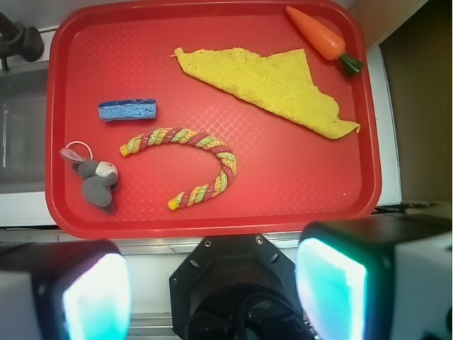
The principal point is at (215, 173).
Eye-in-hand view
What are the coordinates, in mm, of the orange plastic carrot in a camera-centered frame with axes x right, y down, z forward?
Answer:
136, -184, 292
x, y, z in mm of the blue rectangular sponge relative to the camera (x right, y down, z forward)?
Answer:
-102, -73, 269
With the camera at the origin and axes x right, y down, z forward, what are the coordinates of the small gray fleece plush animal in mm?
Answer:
-130, 9, 254
